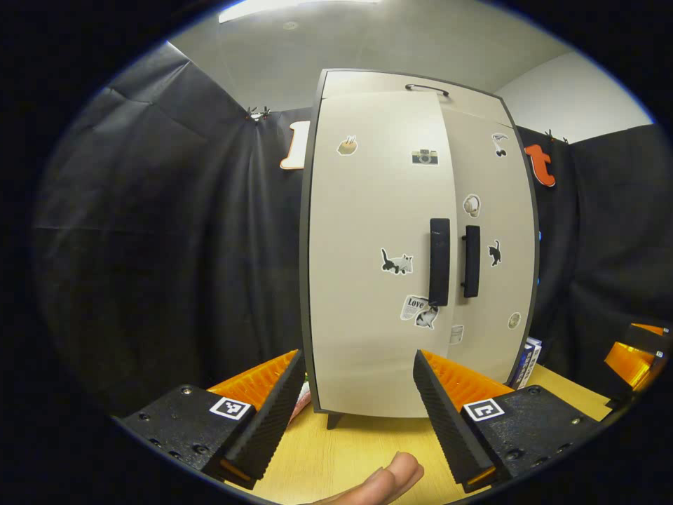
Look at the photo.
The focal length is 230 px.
(1) So how far away from us is pixel [491, 185] in this picture in cm? Return JSON.
Solution: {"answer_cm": 35.4}
(2) Camera distance of pixel [209, 365] in cm? Return JSON.
Solution: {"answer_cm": 57.6}
(3) Does the shoe cabinet at pixel [418, 245] sit beyond the 67 centimetres mark from the camera? Return JSON.
Solution: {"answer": false}
(4) Identify the one closer to the camera: pixel [481, 353] or pixel [233, 365]. Return JSON.
Solution: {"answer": "pixel [481, 353]"}
(5) Need depth of pixel [404, 119] from the camera. Use cm. Return JSON.
Solution: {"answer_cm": 33.3}
